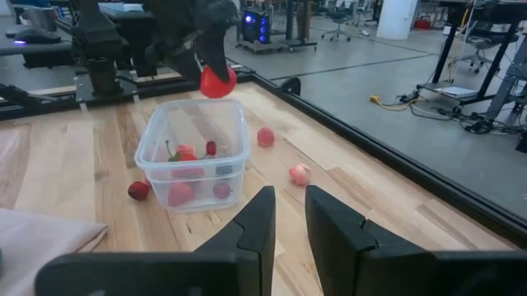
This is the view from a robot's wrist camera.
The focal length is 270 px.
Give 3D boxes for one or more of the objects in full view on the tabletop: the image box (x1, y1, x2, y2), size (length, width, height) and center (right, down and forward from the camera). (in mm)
- red strawberry: [168, 183, 195, 207], [30, 8, 54], [-94, 62, 307] mm

